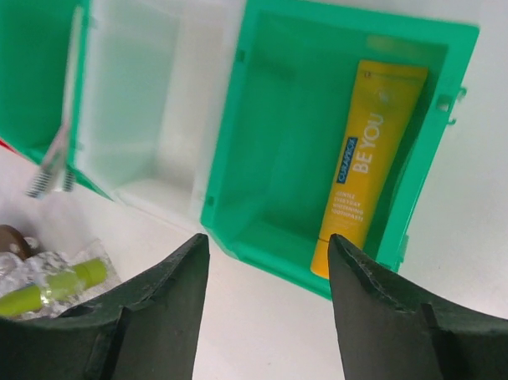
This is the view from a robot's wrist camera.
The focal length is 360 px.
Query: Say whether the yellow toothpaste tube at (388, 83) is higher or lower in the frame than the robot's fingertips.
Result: Higher
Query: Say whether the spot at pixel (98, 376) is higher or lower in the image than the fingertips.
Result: Lower
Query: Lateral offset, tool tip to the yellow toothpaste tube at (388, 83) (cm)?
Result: Right: 7.8 centimetres
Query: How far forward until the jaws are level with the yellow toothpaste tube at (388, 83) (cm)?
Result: 12.5 centimetres
